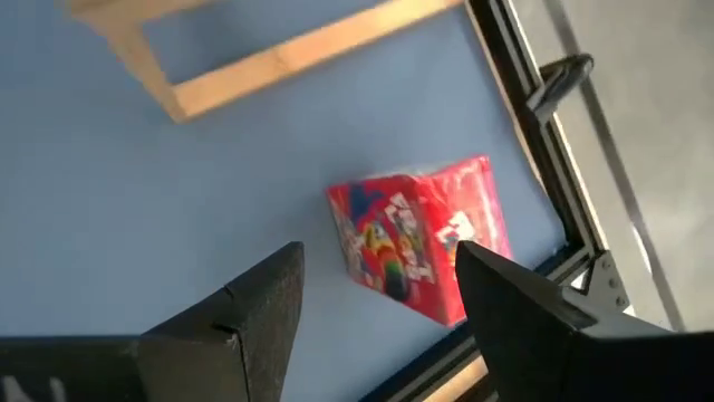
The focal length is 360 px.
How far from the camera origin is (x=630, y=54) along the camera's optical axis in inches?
59.37

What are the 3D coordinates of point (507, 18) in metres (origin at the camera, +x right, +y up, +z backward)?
(0.127, 0.147, -0.298)

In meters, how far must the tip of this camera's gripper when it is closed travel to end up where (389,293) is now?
0.107

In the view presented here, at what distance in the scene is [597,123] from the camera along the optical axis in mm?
1433

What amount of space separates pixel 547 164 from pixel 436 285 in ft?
0.719

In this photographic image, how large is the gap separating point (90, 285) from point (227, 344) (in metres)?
0.219

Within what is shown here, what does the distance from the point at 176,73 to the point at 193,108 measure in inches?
1.15

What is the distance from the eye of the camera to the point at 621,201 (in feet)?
4.799

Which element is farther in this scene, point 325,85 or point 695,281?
point 695,281

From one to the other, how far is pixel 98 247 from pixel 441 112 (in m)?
0.261

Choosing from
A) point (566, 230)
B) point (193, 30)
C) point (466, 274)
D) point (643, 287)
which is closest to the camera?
point (466, 274)

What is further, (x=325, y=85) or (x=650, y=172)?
(x=650, y=172)

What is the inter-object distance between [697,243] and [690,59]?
82.8cm

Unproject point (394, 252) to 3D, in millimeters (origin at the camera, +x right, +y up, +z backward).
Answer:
(21, -30, -190)

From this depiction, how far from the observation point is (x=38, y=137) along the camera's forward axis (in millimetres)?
213

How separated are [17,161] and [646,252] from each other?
1935 mm

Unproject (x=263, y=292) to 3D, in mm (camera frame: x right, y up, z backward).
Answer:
(-18, -19, -73)

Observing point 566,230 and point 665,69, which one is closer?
point 566,230

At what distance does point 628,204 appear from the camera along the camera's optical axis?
1.473 m

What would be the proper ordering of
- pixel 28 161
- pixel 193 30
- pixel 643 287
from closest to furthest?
1. pixel 28 161
2. pixel 193 30
3. pixel 643 287

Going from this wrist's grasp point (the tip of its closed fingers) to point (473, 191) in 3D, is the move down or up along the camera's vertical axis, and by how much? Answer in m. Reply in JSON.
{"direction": "up", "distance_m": 0.020}

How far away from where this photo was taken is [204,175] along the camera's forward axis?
0.241m

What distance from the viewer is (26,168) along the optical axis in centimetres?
21.1

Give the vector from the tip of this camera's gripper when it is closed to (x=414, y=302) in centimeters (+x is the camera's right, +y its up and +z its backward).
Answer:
(2.0, -3.5, -7.5)

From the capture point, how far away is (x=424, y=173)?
0.165 metres

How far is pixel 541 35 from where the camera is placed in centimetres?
131.0

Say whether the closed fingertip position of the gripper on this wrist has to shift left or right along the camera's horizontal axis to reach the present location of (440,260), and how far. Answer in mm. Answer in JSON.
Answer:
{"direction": "right", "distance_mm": 27}
